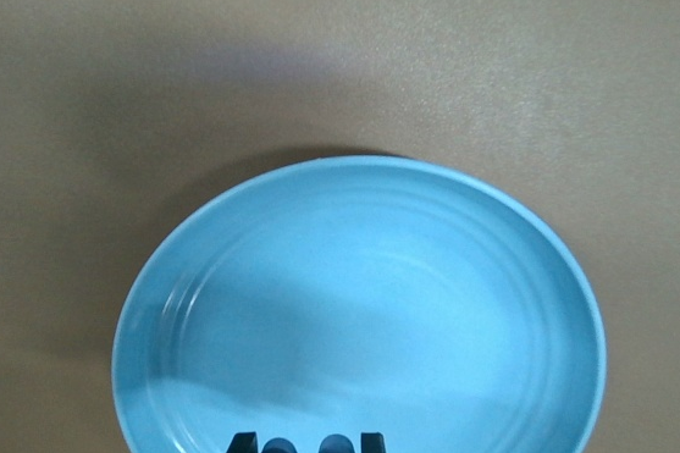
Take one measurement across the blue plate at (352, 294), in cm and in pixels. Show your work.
True size ~ 17.9 cm
Edge pixels: (121, 317), (605, 342)
Apparent size = sqrt((605 - 121)**2 + (342 - 317)**2) = 485 px
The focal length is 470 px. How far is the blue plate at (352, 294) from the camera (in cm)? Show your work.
Distance from the camera = focal length * true size / apparent size = 470 * 17.9 / 485 = 17.3 cm
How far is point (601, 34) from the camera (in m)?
0.160
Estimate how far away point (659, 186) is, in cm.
17.9
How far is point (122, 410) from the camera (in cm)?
18.9
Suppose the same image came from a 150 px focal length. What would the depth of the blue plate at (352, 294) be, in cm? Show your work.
Distance from the camera = focal length * true size / apparent size = 150 * 17.9 / 485 = 5.5 cm
